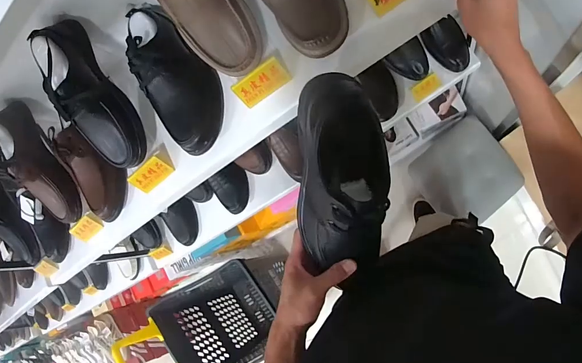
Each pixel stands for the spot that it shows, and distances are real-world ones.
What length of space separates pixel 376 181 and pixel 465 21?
213mm

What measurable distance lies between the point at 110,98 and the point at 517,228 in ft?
4.533

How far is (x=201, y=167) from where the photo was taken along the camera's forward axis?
0.524 m

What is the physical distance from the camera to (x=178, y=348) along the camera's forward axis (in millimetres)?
1237

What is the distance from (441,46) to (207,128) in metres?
0.554

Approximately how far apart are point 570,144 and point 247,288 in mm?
1594

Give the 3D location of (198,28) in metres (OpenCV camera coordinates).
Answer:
(-0.121, -0.190, 0.407)

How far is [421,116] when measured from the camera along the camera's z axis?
1129 millimetres

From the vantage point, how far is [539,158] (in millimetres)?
344

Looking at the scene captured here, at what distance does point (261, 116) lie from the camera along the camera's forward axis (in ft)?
1.578

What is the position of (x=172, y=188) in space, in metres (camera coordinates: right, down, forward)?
(-0.190, 0.015, 0.547)

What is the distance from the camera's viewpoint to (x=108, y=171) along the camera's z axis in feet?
1.791

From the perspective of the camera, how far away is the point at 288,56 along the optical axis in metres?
0.467

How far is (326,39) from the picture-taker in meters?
0.400

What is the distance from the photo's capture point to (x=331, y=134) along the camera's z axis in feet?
1.140

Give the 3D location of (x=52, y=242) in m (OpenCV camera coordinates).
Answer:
(-0.514, 0.152, 0.631)
